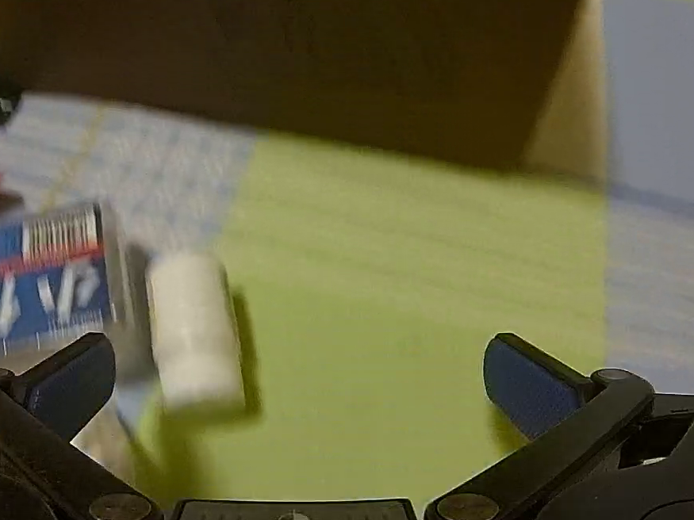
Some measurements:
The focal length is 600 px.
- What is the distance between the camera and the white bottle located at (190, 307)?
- It's about 175mm away.
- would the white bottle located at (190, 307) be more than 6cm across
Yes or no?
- no
